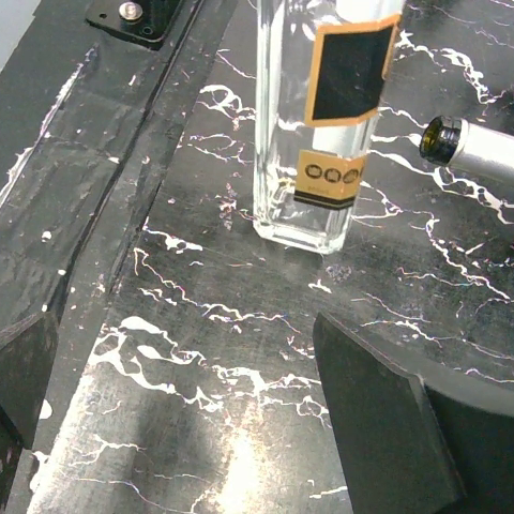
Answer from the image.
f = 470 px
Measured at the fingertips, my distance to the bottle seen at [327, 38] is 0.14 m.
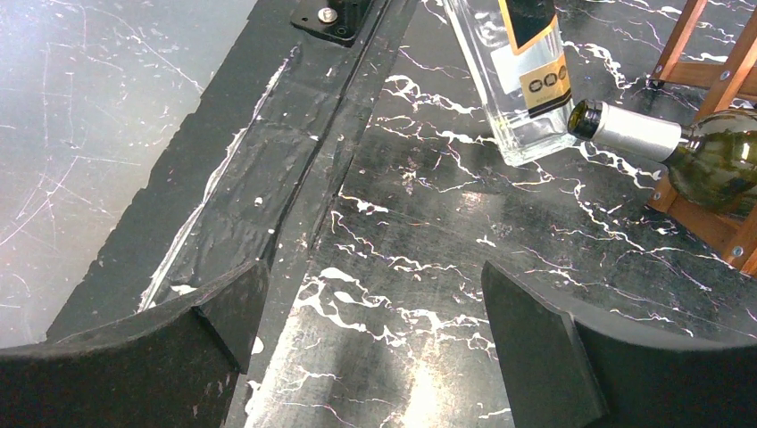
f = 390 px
Measured at the fingertips, my distance to the bottle seen at [705, 151] is 0.27 m.
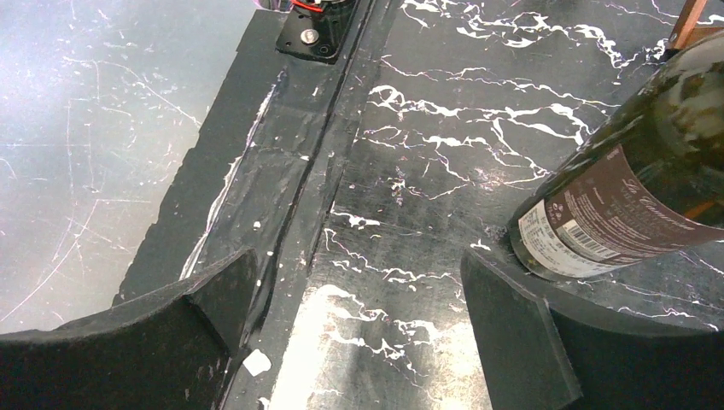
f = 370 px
Measured at the fingertips, my distance to the bottle is 0.12 m.
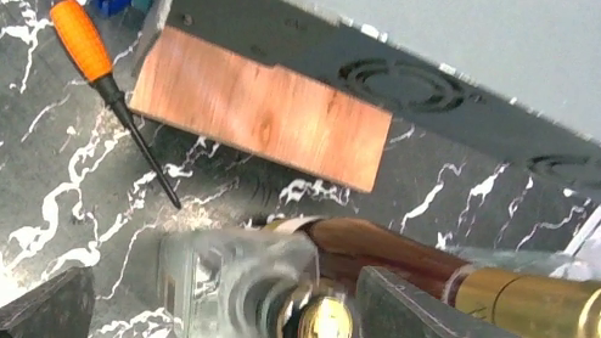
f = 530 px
Measured at the fingertips, my distance to the orange-handled screwdriver is 0.32 m.
